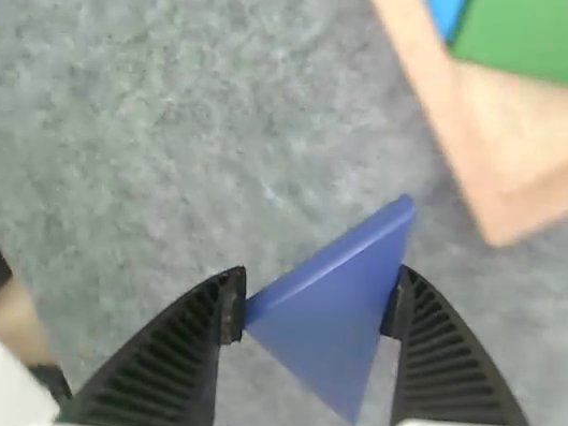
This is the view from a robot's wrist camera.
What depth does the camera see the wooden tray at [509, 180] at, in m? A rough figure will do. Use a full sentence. In camera coordinates, the wooden tray at [509, 180] has a depth of 0.14 meters.
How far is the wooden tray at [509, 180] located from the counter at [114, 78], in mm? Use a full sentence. Between the wooden tray at [509, 180] and the counter at [114, 78], the distance is 113 millimeters.
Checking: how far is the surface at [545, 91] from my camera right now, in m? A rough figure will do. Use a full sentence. The range from the camera to the surface at [545, 91] is 0.13 meters.
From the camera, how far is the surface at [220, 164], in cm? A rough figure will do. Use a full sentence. Looking through the camera, the surface at [220, 164] is about 14 centimeters away.
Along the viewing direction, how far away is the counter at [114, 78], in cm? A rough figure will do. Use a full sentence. From the viewpoint of this photo, the counter at [114, 78] is 13 centimeters away.
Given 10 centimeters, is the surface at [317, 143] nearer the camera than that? no
